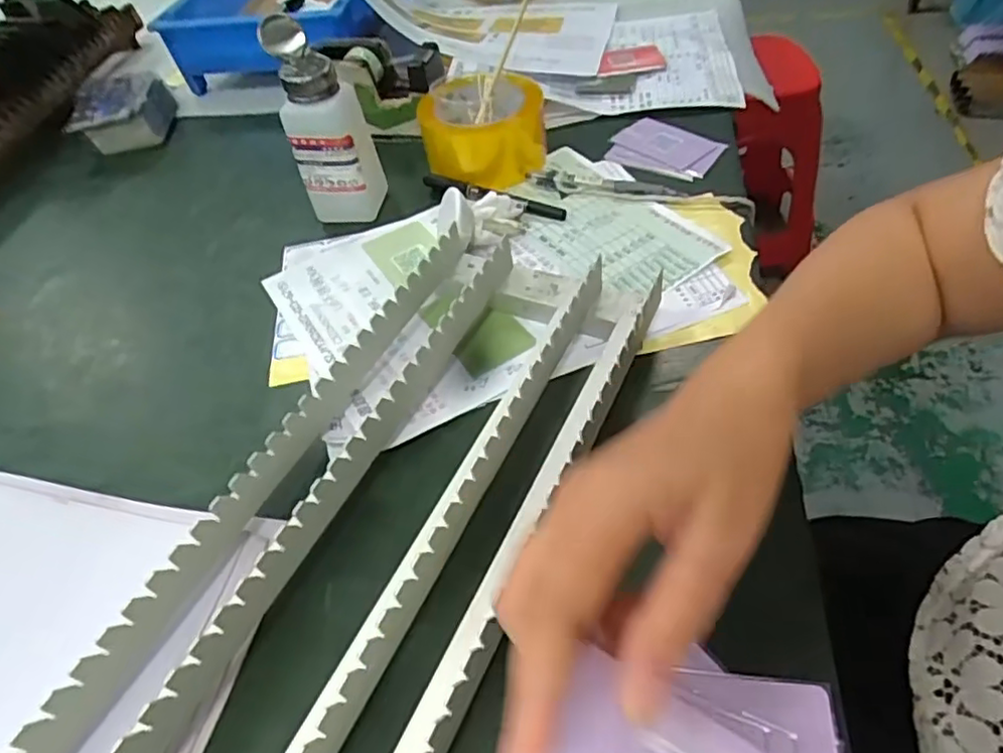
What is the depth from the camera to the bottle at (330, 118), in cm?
51.3
